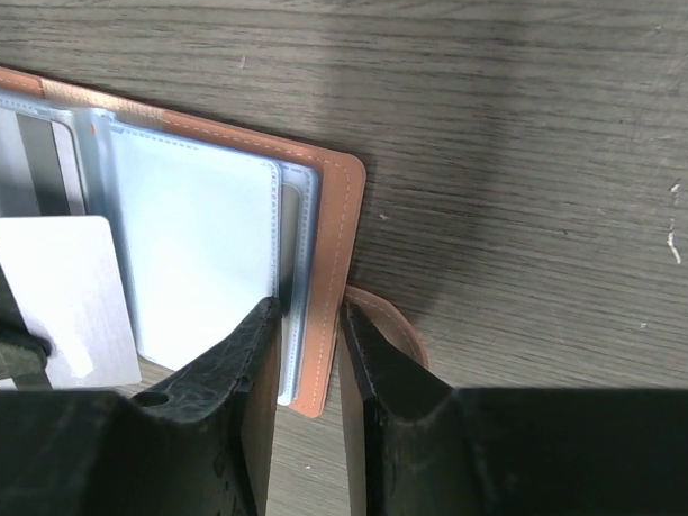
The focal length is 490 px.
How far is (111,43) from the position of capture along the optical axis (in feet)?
0.42

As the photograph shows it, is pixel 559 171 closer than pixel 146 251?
Yes

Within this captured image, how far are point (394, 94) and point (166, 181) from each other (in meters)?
0.07

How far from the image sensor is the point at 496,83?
10.6 centimetres

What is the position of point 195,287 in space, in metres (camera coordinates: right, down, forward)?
(-0.049, 0.010, 0.157)

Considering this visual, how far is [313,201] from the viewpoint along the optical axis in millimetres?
130

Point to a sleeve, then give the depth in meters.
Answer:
(42, 148), 0.146 meters

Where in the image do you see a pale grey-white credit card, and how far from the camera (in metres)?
(29, 295), 0.156 metres

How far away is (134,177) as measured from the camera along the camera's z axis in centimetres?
14.1

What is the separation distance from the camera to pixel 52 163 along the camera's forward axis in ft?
0.48

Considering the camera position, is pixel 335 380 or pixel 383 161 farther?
pixel 335 380

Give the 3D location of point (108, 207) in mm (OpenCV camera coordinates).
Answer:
(-75, -16, 151)

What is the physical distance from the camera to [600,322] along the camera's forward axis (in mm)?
128

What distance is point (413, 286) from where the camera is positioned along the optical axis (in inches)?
5.51

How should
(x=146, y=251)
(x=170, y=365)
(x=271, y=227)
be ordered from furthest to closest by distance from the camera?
1. (x=170, y=365)
2. (x=146, y=251)
3. (x=271, y=227)

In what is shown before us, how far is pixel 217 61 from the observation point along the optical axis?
0.402 feet

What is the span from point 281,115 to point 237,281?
0.175ft

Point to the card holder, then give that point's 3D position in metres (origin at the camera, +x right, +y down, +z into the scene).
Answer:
(334, 255), at (-0.003, -0.001, 0.138)

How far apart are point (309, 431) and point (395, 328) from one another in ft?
0.24

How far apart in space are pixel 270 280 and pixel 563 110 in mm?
88
